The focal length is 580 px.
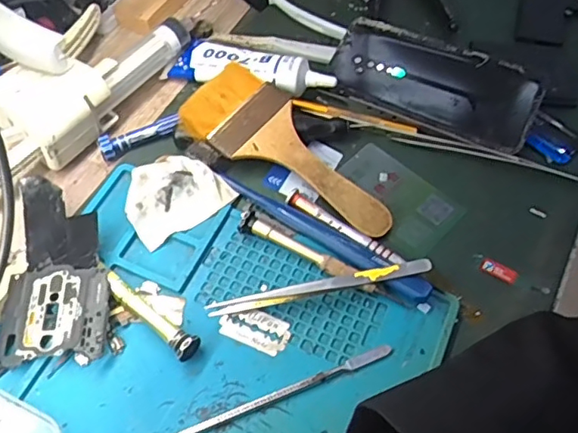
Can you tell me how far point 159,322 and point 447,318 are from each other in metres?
0.171

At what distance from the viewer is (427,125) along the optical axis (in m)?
0.423

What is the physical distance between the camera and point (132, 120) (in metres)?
0.441

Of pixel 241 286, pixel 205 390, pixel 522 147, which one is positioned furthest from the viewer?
pixel 522 147

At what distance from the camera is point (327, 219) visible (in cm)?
37.9

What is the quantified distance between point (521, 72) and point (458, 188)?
0.107 metres

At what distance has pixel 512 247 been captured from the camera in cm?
37.0

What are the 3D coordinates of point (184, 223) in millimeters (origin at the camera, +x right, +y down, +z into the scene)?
(-69, 5, 381)

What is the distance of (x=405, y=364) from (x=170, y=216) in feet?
0.574

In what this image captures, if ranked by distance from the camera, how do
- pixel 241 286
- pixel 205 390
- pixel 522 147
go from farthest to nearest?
pixel 522 147, pixel 241 286, pixel 205 390

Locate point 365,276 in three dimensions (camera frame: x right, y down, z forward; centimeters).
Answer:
(4.6, 3.6, 34.6)

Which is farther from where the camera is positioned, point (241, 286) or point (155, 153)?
point (155, 153)

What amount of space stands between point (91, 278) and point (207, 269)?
0.231ft

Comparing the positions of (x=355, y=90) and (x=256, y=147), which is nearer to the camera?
(x=256, y=147)

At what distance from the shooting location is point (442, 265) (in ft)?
1.203

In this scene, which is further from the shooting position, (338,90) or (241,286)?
(338,90)

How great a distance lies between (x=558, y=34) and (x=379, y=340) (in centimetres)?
32.3

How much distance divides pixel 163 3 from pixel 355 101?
7.32 inches

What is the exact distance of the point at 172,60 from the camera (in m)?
0.453

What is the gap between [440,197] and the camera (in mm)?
397

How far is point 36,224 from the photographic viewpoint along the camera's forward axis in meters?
0.368

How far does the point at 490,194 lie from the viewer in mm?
391

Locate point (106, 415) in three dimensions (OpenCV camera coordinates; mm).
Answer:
(-102, 111, 323)
